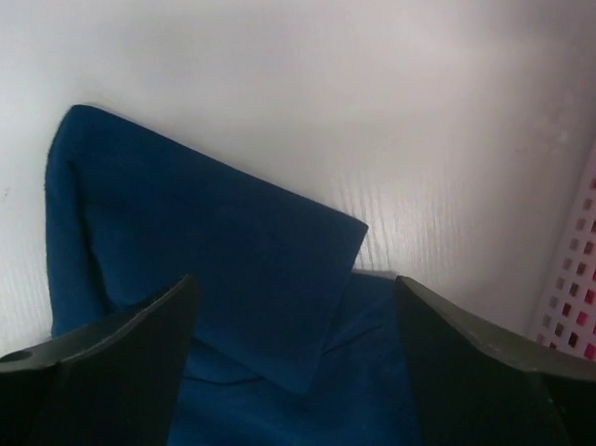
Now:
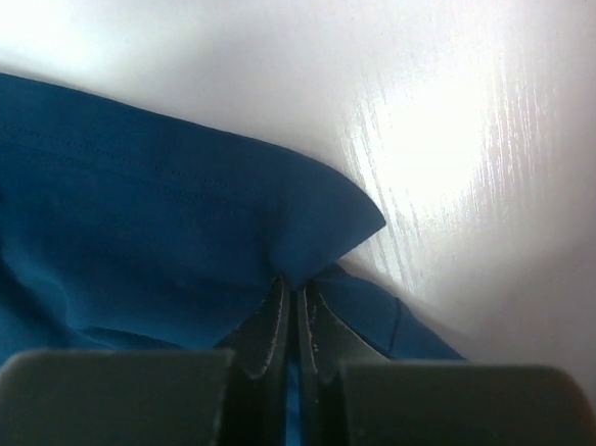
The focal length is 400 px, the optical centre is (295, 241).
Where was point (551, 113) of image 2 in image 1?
[474, 191]
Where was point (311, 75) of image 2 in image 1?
[331, 146]
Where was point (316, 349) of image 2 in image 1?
on the gripper
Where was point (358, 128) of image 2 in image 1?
[356, 183]
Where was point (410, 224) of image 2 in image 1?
[384, 251]
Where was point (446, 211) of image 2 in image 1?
[407, 246]
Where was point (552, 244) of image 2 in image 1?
[474, 276]
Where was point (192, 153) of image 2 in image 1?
[246, 184]
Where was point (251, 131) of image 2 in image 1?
[287, 176]
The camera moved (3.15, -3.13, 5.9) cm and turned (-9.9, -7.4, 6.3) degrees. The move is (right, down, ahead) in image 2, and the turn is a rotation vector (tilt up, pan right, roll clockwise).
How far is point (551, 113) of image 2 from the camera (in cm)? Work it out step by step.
In image 1: (474, 191)
Lens distortion: small
Without the rotation = (474, 191) rotated by (9.9, 7.4, -6.3) degrees = (538, 87)
Shift in y = 87 - 113 = -26 px
Pixels from centre = 87 - 241 = -154 px
Depth = (focal length * move down - pixels from centre * move ahead) / shift = (400 * (-3.13) - (-154) * 5.9) / (-26) = (-1252 - (-908.6)) / (-26) = -343.4 / (-26) = 13.2 cm
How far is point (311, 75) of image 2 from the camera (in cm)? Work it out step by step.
In image 1: (331, 146)
Lens distortion: small
Without the rotation = (331, 146) rotated by (9.9, 7.4, -6.3) degrees = (372, 60)
Shift in x = 372 - 311 = 61 px
Pixels from centre = 372 - 295 = 77 px
Depth = (focal length * move right - pixels from centre * move ahead) / shift = (400 * 3.15 - 77 * 5.9) / 61 = (1260 - 454.3) / 61 = 805.7 / 61 = 13.2 cm
